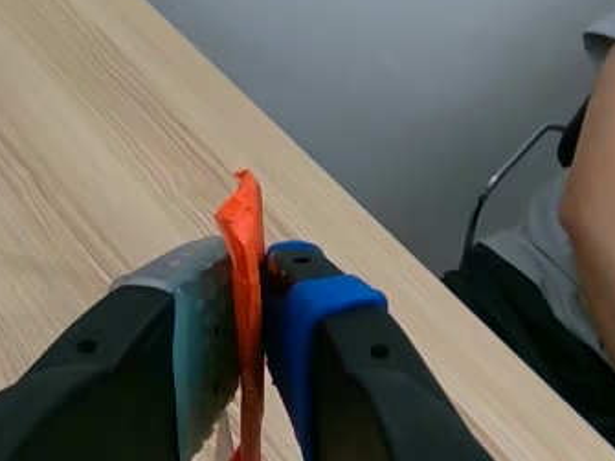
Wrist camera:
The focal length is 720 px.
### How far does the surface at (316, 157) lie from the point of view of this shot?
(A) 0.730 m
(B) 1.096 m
(B) 1.096 m

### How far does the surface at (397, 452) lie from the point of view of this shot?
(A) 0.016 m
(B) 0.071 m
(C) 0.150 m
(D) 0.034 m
(B) 0.071 m

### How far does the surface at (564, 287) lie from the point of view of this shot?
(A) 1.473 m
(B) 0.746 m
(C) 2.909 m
(B) 0.746 m

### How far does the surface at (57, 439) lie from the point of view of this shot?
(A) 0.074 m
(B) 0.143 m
(A) 0.074 m

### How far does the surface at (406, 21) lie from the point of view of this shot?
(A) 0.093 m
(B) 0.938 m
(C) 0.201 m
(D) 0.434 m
(B) 0.938 m

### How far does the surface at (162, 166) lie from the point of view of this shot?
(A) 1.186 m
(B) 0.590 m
(B) 0.590 m

